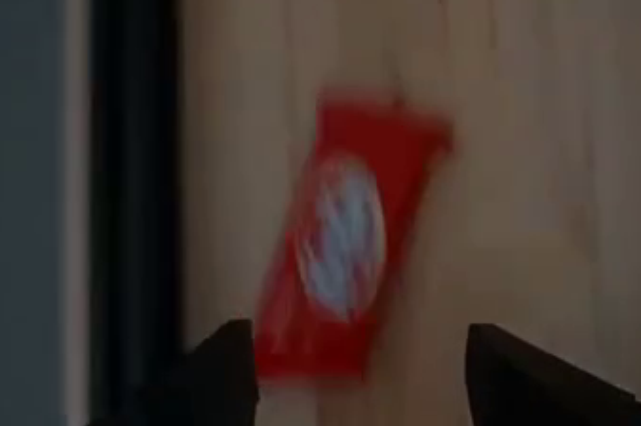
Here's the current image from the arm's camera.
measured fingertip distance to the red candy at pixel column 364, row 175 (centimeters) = 5
